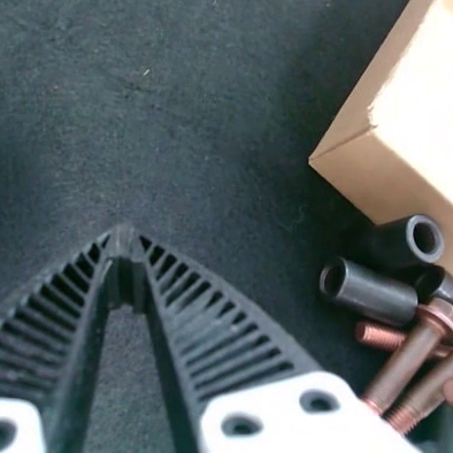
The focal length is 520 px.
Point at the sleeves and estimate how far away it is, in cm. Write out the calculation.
Location: (367, 290)
Endpoints: (321, 273), (414, 312)
Apparent size = √((414 − 321)² + (312 − 273)²) = 101 px
True size ≈ 3.6 cm
Depth = focal length × true size ÷ apparent size = 520 × 3.6 ÷ 101 = 18.5 cm
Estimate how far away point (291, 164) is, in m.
0.210
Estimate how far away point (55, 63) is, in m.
0.191
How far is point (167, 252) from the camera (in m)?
0.115
